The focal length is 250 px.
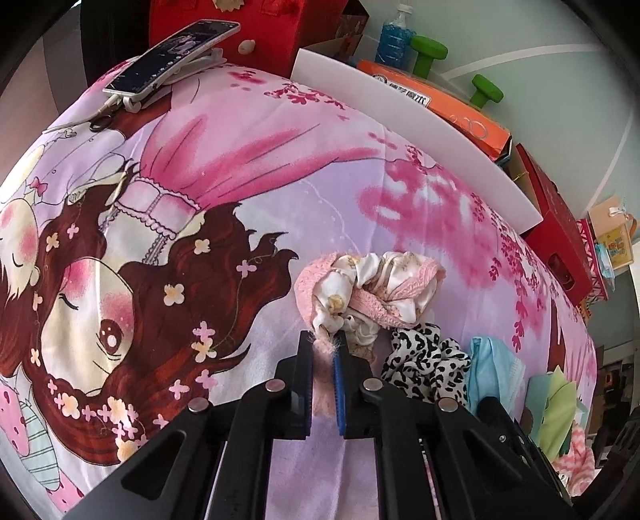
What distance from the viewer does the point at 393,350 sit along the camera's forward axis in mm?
131

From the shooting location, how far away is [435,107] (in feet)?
0.764

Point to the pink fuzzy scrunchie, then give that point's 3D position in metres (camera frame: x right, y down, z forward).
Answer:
(370, 298), at (0.026, 0.012, 0.120)

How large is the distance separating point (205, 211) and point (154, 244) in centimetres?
3.8

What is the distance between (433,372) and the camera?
0.112m

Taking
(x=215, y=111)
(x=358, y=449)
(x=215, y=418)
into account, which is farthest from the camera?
(x=215, y=111)

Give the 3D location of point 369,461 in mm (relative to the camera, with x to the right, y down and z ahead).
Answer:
(30, 111, 114)

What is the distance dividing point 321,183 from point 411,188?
0.288 feet

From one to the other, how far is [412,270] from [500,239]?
0.646 feet

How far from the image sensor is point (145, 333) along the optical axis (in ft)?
0.339

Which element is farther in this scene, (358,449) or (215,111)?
(215,111)

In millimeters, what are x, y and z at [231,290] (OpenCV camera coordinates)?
(-47, 8, 126)

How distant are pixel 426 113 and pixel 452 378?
0.898 feet

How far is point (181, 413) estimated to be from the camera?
60 mm

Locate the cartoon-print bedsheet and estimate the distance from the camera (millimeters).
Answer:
(248, 168), 156 millimeters

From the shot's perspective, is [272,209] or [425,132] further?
[425,132]

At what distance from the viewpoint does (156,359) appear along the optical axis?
10.1cm

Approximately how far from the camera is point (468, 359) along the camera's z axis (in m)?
0.123

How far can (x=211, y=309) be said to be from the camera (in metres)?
0.119
